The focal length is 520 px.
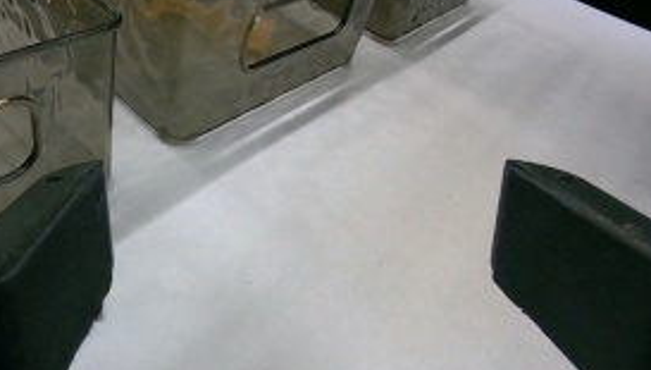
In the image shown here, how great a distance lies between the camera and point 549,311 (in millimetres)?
93

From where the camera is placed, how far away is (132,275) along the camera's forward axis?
18.2 centimetres

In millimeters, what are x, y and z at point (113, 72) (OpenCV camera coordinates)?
(-72, -38, 166)

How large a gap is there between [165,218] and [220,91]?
64 mm

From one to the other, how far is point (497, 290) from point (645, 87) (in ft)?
0.96

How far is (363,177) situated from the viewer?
0.26 m

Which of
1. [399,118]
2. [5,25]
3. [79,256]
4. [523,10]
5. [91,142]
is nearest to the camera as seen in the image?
[79,256]

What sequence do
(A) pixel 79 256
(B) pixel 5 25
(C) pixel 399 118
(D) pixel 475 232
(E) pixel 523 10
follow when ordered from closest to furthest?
(A) pixel 79 256 → (B) pixel 5 25 → (D) pixel 475 232 → (C) pixel 399 118 → (E) pixel 523 10

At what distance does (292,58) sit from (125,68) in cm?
8.4

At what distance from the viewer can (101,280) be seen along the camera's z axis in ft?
0.30

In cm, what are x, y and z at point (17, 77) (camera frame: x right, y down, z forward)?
(-8.6, -3.0, 13.4)

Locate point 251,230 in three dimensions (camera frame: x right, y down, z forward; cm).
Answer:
(-3.1, 1.9, 21.3)

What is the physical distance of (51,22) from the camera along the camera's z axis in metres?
0.18

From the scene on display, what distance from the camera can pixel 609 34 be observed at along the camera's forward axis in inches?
19.73

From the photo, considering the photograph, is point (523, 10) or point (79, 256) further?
point (523, 10)

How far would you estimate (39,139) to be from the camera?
0.16 metres

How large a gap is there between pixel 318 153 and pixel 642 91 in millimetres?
303

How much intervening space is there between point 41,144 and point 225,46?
86mm

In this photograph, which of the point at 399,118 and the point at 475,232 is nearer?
the point at 475,232

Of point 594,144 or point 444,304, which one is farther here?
point 594,144

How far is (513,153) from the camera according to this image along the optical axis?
0.31 m

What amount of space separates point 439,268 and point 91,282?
0.17m

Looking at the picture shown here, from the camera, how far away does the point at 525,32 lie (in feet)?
1.47
